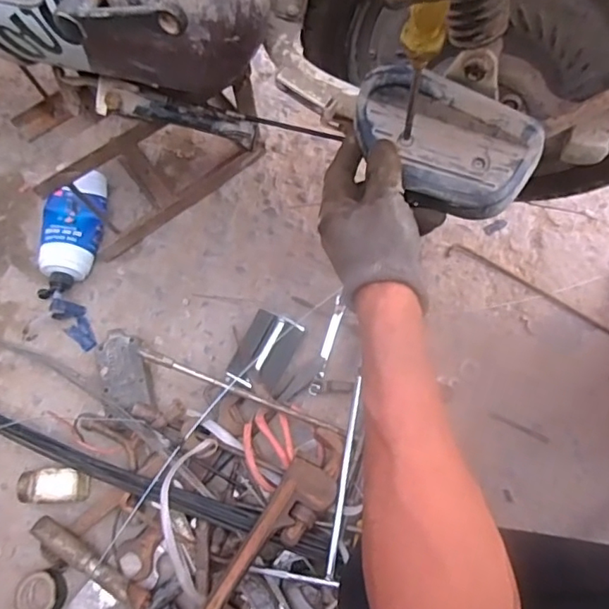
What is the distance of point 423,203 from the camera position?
0.43m

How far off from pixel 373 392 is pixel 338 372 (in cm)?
34.1

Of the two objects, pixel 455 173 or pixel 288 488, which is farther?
pixel 288 488

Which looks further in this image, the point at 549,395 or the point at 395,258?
the point at 549,395

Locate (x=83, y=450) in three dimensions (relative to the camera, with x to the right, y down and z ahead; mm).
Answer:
(-271, 180, 663)

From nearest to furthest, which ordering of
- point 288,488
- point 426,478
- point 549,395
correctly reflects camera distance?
1. point 426,478
2. point 288,488
3. point 549,395

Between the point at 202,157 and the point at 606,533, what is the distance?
2.453ft

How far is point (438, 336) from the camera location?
0.72m

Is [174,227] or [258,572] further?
[174,227]

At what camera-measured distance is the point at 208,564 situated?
1.986ft

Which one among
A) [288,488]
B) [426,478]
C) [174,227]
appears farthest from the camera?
[174,227]

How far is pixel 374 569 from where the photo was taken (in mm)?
332

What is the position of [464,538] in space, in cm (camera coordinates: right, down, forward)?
(9.9, 14.5, 33.4)

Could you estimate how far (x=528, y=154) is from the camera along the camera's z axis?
1.369 feet

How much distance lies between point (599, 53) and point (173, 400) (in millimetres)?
592

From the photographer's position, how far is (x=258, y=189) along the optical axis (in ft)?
2.66

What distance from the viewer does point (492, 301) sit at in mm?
739

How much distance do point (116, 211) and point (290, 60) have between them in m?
0.43

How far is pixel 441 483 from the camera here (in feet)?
1.13

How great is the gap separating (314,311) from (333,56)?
0.33 metres

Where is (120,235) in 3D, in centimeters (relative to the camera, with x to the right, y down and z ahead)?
(-25.9, -9.7, 76.2)

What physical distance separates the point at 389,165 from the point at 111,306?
1.635 ft

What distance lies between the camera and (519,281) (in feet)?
2.46
